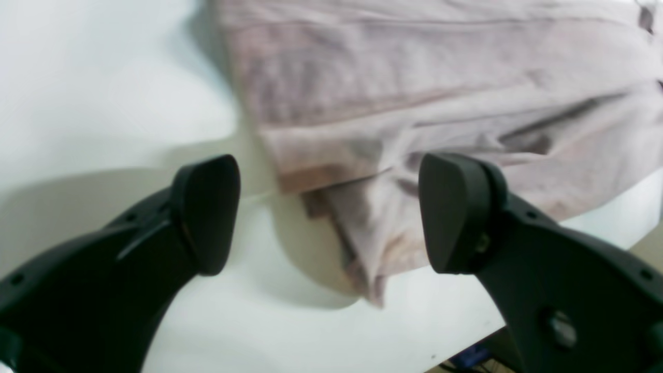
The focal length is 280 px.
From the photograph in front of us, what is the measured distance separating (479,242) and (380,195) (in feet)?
0.217

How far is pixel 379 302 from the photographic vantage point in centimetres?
17.4

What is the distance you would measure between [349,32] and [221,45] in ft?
0.216

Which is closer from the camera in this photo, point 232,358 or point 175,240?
point 175,240

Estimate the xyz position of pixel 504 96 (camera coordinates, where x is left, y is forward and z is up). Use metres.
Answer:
(-0.106, 0.178, 0.059)

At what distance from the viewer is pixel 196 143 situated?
0.435 ft

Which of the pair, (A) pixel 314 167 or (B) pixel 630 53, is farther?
(B) pixel 630 53

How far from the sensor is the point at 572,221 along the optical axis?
24.2 cm

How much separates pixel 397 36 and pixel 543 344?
6.27 inches

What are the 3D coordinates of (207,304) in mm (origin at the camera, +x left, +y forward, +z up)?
(64, 139, -57)

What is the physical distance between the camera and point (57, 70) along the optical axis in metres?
0.114

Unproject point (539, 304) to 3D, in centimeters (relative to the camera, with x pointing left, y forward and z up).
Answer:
(-4.6, 6.3, -2.6)

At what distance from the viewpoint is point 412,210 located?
0.504 feet

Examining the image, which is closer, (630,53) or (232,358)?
(232,358)

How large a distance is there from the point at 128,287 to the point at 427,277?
0.569ft

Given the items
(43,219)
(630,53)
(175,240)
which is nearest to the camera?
(175,240)

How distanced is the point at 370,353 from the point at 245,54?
18.5 cm

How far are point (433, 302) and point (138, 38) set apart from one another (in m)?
0.224

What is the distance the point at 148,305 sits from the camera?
6.6 cm

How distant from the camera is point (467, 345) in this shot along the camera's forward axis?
21.3 centimetres

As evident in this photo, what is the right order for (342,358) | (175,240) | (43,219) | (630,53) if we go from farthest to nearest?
(630,53)
(342,358)
(43,219)
(175,240)

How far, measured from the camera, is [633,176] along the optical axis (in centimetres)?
26.4

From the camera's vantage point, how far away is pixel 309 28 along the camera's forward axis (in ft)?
0.467
